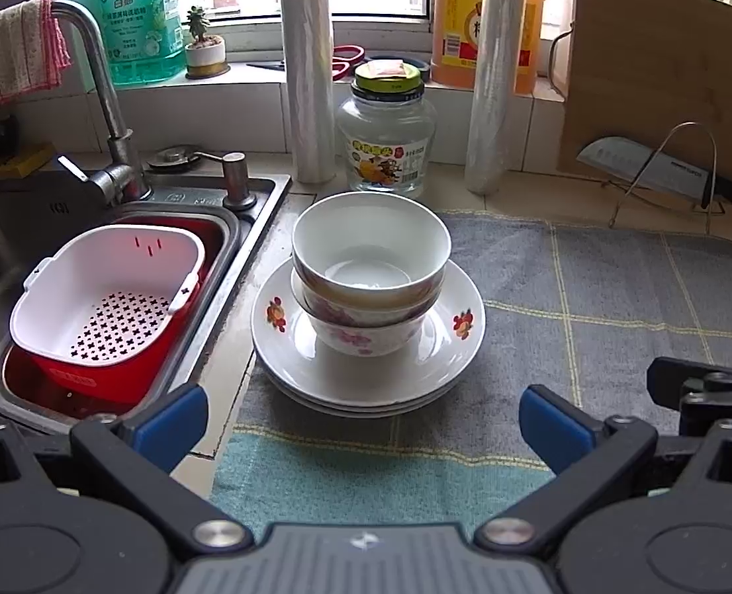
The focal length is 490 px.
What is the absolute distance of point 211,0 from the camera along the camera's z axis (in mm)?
670

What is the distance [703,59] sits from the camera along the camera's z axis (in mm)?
434

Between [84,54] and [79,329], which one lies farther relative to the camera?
[84,54]

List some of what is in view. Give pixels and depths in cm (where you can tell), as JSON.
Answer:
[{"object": "cutting board", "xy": [681, 79], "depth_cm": 45.2}, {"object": "white colander", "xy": [105, 297], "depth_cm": 54.9}, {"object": "glass jar", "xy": [386, 139]}, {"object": "grey checked towel", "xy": [635, 304], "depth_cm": 44.7}]

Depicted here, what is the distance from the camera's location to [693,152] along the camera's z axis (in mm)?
480

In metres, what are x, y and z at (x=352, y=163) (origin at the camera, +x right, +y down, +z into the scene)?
(-0.016, -0.153, 0.554)

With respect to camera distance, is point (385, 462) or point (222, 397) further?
point (222, 397)

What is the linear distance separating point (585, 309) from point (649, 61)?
305 mm

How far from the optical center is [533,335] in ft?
1.388

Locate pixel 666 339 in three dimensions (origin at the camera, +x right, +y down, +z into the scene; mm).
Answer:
(289, 44, 411)

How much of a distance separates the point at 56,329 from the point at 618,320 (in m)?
0.597

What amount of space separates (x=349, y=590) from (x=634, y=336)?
450 millimetres

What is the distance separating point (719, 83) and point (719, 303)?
0.875ft

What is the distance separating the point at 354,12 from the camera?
0.656m

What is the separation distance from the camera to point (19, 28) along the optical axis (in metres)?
0.385

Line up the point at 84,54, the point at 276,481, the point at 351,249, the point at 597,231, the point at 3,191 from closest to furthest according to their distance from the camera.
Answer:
the point at 276,481 < the point at 351,249 < the point at 597,231 < the point at 84,54 < the point at 3,191

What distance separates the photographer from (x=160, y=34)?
23.72 inches

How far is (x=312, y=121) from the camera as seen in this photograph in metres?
0.558
